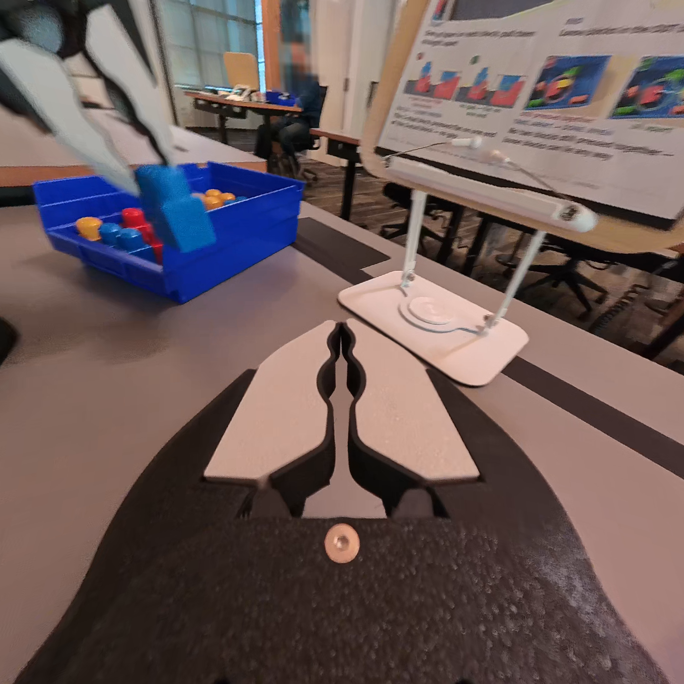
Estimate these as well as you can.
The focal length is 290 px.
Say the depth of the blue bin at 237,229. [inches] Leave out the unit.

15.2

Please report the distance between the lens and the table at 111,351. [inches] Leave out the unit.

11.2

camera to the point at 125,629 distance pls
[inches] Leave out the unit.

1.6

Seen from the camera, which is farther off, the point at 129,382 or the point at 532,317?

point at 532,317

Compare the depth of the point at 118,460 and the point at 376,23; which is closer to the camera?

point at 118,460

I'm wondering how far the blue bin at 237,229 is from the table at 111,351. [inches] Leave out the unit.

8.2

